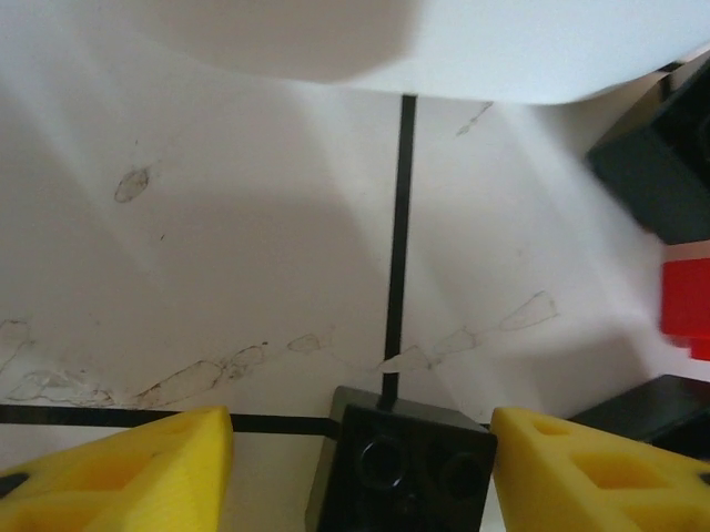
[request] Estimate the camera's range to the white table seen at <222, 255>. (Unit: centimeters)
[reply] 10.0 cm
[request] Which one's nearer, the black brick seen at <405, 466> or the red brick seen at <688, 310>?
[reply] the black brick
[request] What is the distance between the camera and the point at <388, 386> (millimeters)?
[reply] 103 mm
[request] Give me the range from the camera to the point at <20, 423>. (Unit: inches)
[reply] 3.6 in
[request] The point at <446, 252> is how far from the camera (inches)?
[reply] 4.2 in
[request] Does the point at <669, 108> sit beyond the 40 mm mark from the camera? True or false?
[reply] true
